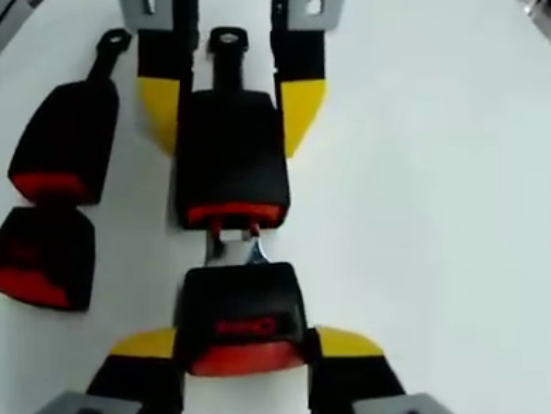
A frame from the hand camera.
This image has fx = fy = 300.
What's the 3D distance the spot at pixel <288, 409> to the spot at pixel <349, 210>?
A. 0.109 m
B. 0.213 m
A

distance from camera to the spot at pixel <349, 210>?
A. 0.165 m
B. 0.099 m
A

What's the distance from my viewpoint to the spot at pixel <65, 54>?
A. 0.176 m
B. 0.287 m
A

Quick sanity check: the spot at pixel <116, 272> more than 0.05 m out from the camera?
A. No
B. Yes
B

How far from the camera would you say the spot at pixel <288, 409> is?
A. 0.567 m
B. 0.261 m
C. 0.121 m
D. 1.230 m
C

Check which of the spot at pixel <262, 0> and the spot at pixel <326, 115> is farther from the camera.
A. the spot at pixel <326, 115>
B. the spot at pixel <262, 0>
B

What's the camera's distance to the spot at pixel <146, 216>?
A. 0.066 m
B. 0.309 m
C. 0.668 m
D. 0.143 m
D

